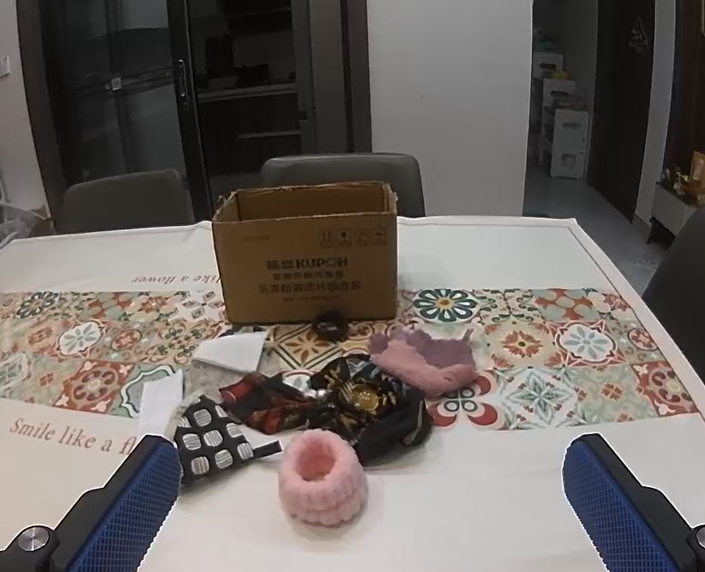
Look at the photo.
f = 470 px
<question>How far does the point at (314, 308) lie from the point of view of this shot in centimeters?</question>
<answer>62.4</answer>
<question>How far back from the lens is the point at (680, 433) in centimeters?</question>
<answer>40.3</answer>
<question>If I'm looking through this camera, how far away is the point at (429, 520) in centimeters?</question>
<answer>36.3</answer>
